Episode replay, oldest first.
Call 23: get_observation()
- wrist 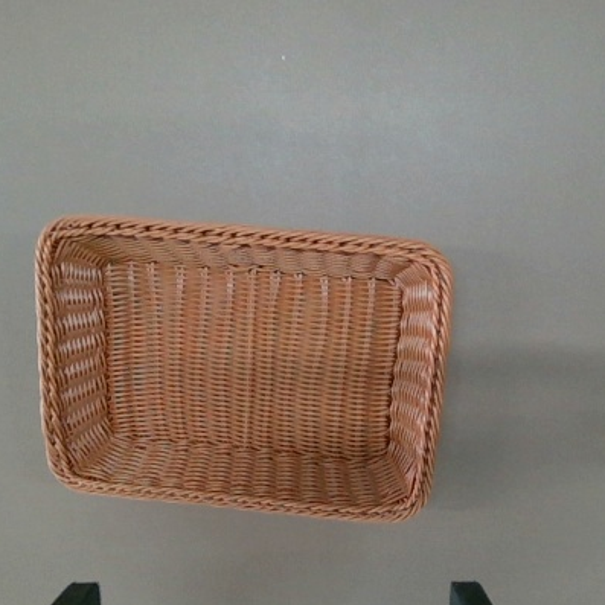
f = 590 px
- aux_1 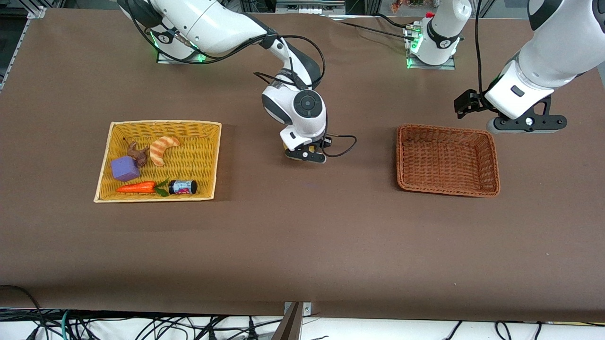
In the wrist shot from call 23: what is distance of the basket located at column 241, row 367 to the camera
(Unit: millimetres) 555
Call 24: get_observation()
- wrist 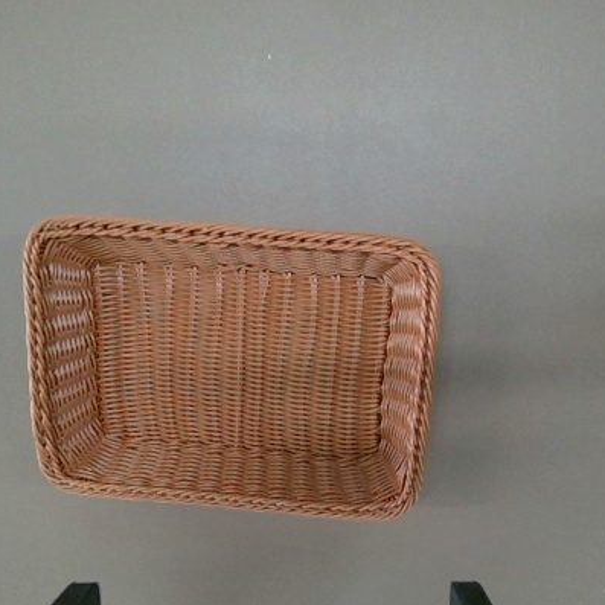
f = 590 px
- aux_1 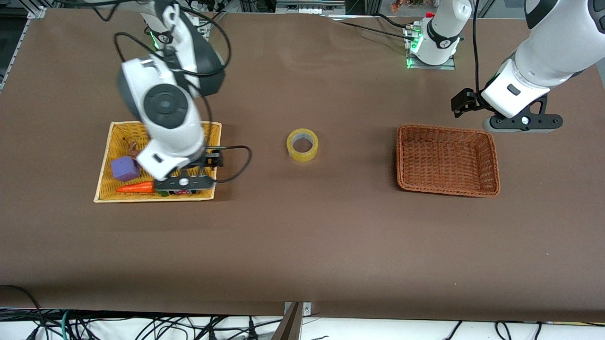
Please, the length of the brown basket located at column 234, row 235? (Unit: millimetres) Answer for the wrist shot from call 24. 332
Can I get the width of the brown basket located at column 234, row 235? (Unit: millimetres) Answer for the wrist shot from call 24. 236
